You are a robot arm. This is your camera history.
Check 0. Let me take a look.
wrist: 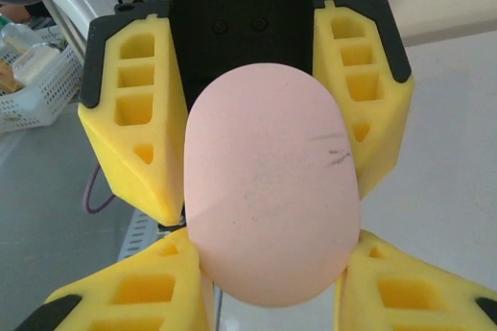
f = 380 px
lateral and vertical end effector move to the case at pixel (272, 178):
Left: 0.1 centimeters / up: 2.2 centimeters
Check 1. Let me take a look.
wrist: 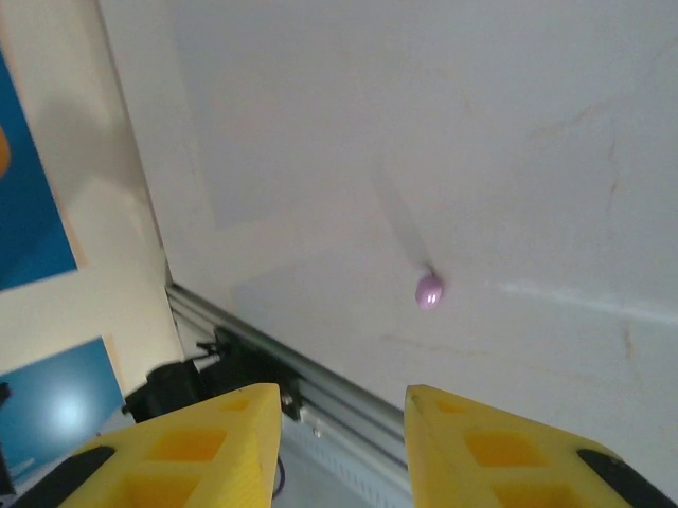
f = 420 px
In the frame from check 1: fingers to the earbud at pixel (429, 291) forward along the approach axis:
16.0 centimeters
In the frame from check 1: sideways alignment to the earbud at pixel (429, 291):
Right: 5.6 centimeters
